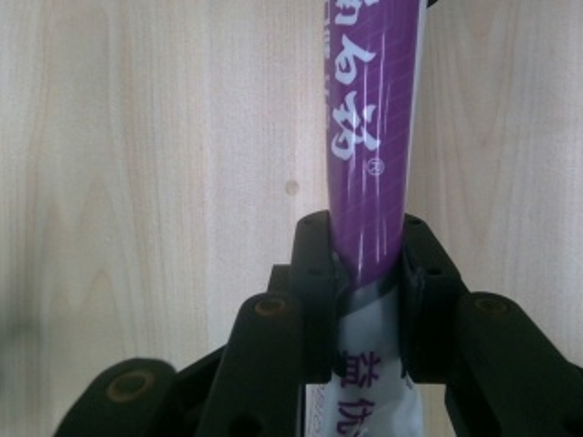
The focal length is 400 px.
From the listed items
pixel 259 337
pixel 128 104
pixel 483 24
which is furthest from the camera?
pixel 128 104

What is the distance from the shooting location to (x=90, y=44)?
180 millimetres

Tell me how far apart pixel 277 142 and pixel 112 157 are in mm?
74

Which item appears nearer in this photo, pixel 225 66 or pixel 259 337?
pixel 259 337

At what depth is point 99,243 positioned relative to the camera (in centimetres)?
18.4

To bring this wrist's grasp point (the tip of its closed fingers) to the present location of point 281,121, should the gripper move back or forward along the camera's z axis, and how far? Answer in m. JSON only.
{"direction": "forward", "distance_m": 0.059}

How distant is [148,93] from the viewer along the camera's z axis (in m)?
0.178

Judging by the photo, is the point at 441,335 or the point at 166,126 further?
the point at 166,126

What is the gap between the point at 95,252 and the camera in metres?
0.184

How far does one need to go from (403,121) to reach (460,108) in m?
0.102

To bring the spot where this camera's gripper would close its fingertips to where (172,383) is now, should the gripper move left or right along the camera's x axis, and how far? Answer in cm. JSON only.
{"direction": "left", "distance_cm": 3.5}

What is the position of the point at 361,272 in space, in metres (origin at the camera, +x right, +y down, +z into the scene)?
(0.015, 0.011, 0.082)

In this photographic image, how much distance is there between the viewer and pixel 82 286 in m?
0.185

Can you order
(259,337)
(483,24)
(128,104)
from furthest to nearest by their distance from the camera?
(128,104)
(483,24)
(259,337)

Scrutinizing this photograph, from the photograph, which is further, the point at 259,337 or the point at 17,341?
the point at 17,341

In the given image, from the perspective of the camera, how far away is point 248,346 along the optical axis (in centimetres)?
6.2

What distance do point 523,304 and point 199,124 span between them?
15.9cm

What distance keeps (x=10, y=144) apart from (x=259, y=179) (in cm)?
11.5

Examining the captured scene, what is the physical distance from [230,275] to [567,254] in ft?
0.470

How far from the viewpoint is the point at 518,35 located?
15.6cm

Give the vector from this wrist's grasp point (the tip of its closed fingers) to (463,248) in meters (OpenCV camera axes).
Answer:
(0.054, 0.005, 0.049)

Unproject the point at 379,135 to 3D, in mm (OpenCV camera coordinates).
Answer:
(17, -16, 74)

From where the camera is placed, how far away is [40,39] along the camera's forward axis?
0.183 meters

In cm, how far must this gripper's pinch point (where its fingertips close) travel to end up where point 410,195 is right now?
6.3

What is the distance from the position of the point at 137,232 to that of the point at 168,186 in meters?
0.025

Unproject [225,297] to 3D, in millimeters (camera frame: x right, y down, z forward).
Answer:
(-29, 35, 178)

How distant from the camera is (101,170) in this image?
0.182 m
